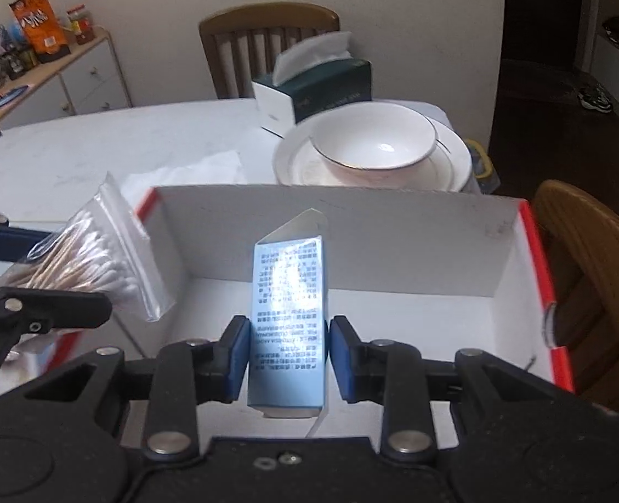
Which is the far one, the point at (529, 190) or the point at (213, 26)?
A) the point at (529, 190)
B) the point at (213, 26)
A
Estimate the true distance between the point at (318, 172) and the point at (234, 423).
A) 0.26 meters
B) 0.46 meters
A
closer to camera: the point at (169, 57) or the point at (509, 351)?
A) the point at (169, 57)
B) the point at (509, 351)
B
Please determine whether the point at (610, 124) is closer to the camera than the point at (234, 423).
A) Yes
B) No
B
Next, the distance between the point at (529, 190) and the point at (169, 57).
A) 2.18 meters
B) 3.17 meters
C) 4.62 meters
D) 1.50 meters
D
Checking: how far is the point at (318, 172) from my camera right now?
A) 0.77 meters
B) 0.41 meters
B
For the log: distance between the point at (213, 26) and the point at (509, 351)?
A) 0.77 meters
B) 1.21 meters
B
